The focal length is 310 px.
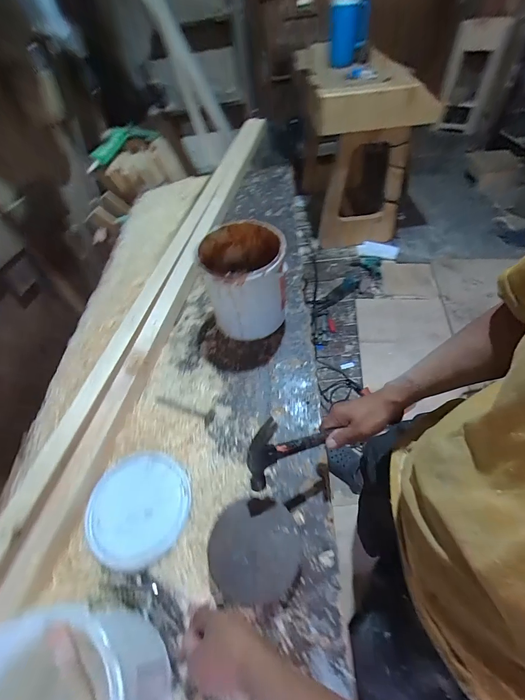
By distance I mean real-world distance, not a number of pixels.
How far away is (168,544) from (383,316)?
1.552m

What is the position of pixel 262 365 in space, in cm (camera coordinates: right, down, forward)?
(0.0, 3.4, 68.1)

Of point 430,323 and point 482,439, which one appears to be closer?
point 482,439

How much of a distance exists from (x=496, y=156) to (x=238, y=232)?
8.009 ft

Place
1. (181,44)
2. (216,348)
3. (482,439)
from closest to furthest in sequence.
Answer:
(482,439) → (216,348) → (181,44)

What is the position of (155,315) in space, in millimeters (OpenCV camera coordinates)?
(-252, -81, 738)

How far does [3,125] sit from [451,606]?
1.624 meters

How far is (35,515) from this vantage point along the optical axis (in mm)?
496

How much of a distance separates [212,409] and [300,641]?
379 mm

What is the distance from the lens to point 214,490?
0.530m

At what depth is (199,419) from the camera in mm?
611

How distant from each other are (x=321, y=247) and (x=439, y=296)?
76.9 cm

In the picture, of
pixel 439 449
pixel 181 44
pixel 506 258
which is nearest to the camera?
pixel 439 449

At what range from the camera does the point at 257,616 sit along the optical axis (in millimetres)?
434

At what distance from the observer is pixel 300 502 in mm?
507

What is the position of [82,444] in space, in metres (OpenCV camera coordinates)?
(-0.325, 0.170, 0.563)

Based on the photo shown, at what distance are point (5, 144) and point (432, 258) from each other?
7.076ft

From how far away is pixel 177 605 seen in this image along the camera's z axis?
1.470 ft

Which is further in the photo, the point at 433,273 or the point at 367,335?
the point at 433,273

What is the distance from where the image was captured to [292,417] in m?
0.598

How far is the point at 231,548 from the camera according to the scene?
1.552 ft

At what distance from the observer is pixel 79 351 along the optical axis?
77.0 cm

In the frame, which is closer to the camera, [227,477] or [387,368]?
[227,477]
